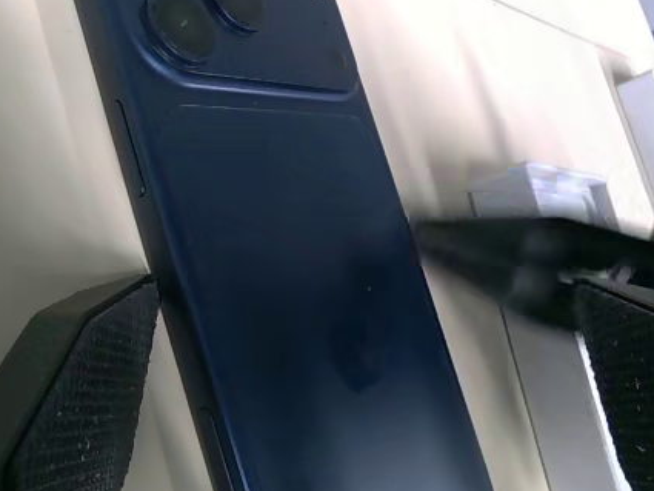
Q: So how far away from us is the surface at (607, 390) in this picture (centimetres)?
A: 9.2
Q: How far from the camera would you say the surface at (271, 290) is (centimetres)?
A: 11.1
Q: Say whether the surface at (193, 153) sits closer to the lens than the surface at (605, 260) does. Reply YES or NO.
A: YES
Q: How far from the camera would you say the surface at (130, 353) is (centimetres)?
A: 8.4
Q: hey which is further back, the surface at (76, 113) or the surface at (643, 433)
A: surface at (76, 113)
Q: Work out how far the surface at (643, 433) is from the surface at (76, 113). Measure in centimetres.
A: 10.0
